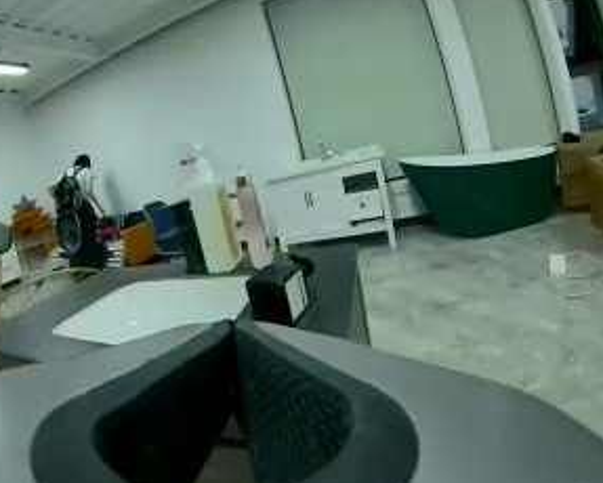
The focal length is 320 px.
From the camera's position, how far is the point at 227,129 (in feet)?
10.39

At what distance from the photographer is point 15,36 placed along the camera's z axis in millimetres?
1875

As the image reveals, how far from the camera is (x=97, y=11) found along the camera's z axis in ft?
7.42

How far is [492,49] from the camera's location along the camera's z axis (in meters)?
2.52

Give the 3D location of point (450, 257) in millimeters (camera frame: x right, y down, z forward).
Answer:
(1055, 134, 2261)

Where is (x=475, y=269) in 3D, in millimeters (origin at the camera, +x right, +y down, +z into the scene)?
(1106, 206, 2003)

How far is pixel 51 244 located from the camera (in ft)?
12.49

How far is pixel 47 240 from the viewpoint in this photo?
374.9cm

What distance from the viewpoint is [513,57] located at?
8.226 feet

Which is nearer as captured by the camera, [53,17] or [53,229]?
[53,17]

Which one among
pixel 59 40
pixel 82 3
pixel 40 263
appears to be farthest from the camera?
pixel 40 263

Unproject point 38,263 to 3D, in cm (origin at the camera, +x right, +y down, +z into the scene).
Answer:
(-367.3, 48.9, 363.8)

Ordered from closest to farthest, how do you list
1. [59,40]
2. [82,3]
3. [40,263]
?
[82,3] < [59,40] < [40,263]

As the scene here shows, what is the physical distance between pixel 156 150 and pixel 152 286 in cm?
318.8

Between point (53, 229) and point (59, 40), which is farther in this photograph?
point (53, 229)

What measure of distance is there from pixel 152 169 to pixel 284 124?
5.687ft

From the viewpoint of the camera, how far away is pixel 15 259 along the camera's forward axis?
3.49 metres

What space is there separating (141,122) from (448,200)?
338.2 centimetres

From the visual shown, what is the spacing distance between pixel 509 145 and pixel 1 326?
3.66 metres

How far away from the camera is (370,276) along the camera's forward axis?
90.79 inches

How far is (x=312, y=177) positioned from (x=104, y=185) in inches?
116.71

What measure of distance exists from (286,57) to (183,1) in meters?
1.30

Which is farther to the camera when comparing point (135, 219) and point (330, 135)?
point (135, 219)
